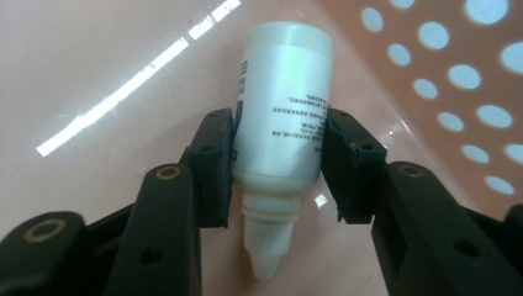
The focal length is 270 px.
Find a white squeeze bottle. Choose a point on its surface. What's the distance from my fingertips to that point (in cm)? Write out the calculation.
Where the fingertips would meet: at (273, 136), depth ≈ 10.8 cm
White squeeze bottle: at (285, 73), depth ≈ 8.1 cm
Forward = object depth − fingertip depth = 8.1 − 10.8 = -2.7 cm
Right of the fingertips ≈ 0.3 cm
Down from the fingertips ≈ -1.8 cm
Total distance = √(forward² + right² + down²) = √((-2.7)² + 0.3² + (-1.8)²) = 3.3 cm
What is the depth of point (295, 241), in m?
0.113
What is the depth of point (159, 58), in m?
0.105
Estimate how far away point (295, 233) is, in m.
0.112
